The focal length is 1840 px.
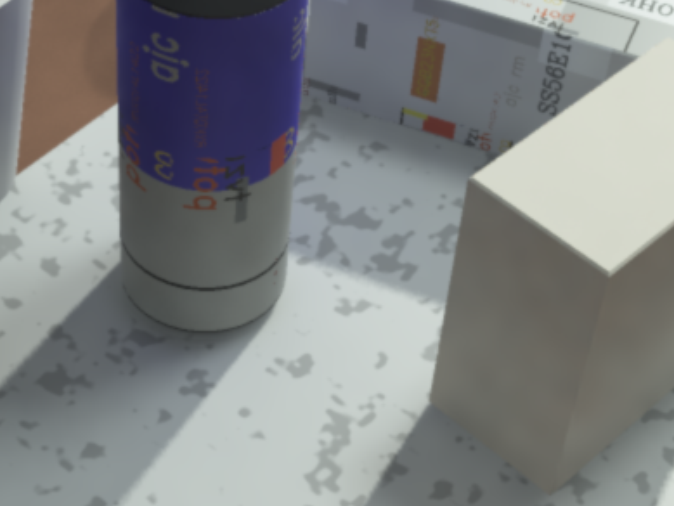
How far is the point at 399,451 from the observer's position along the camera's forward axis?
0.548 m

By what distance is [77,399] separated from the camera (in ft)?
1.811

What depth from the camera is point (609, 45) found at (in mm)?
591

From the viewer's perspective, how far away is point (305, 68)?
0.644m

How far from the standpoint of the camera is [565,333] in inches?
19.52

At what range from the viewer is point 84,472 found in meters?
0.534

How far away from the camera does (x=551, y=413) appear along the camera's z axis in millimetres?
519

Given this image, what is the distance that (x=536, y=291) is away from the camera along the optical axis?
0.496m

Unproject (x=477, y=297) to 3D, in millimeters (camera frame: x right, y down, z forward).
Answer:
(39, 12, 516)

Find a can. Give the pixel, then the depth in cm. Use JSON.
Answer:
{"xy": [208, 106], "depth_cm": 50.0}
